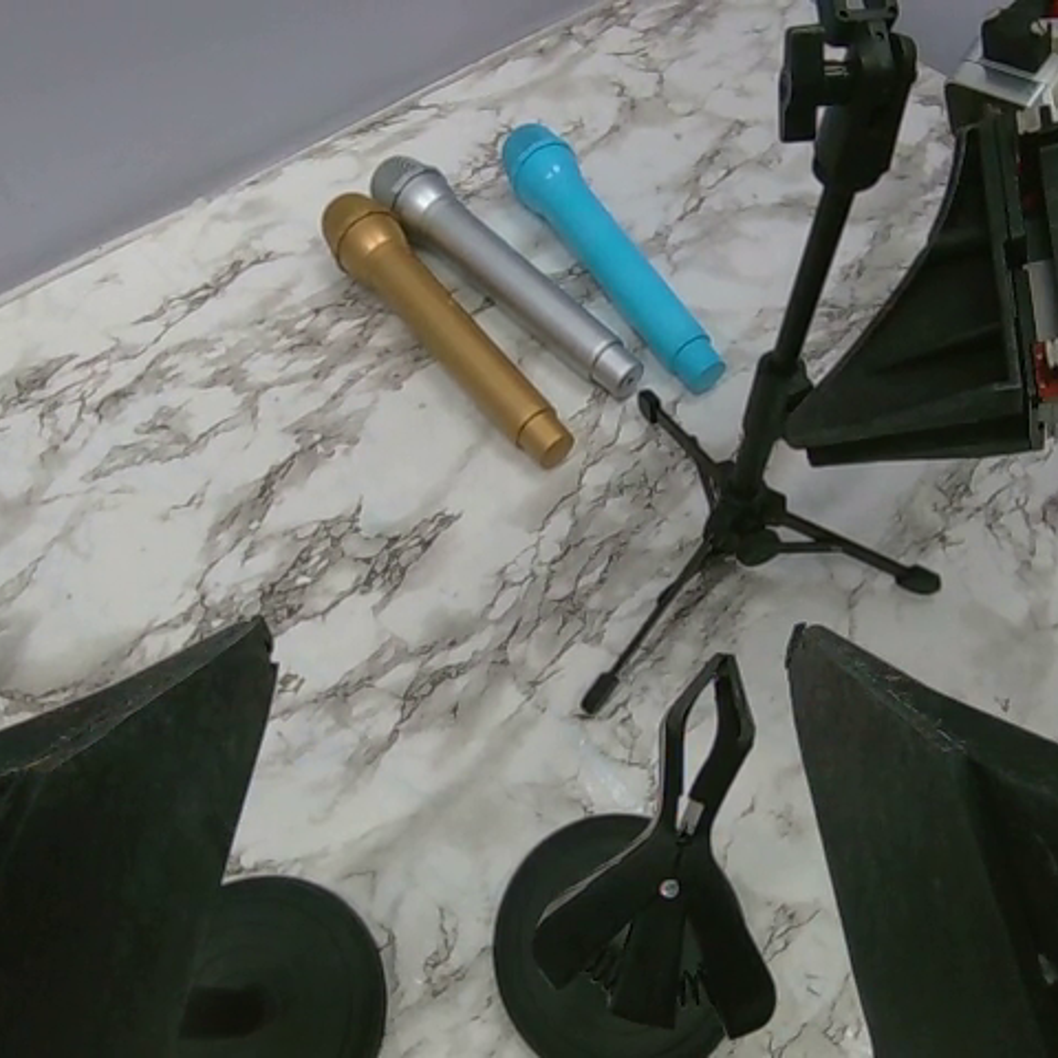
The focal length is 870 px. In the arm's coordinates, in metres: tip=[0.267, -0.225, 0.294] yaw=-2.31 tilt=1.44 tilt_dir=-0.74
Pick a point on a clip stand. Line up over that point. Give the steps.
Clip stand: pixel (627, 948)
Going straight down, the gripper lands at: (552, 907)
Error right in the image ≈ 0.019 m
Error up in the image ≈ -0.041 m
Image right, in the arm's axes = (cos(yaw), sin(yaw)) = (cos(-2.31), sin(-2.31)) = (-0.674, -0.739)
Image up, in the arm's axes = (-sin(yaw), cos(yaw)) = (0.739, -0.674)
Move = error right * image right + error up * image up = 0.019 * (-0.674, -0.739) + (-0.041) * (0.739, -0.674) = (-0.043, 0.014) m
Target = tip + move = (0.267, -0.225) + (-0.043, 0.014) = (0.224, -0.211) m
Distance to move = sqrt((-0.043)^2 + 0.014^2) = 0.045 m
Lined up before the move (within 0.02 m)? 0.045 >= 0.02, so no
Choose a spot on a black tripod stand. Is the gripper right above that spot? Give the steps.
Black tripod stand: pixel (860, 89)
Going straight down, the gripper lands at: (552, 907)
Error right in the image ≈ 0.084 m
Error up in the image ≈ 0.157 m
Image right, in the arm's axes = (cos(yaw), sin(yaw)) = (cos(-2.31), sin(-2.31)) = (-0.674, -0.739)
Image up, in the arm's axes = (-sin(yaw), cos(yaw)) = (0.739, -0.674)
Move = error right * image right + error up * image up = 0.084 * (-0.674, -0.739) + 0.157 * (0.739, -0.674) = (0.059, -0.168) m
Target = tip + move = (0.267, -0.225) + (0.059, -0.168) = (0.326, -0.393) m
Distance to move = sqrt(0.059^2 + (-0.168)^2) = 0.178 m
Lined up (within 0.02 m)? 0.178 >= 0.02, so no
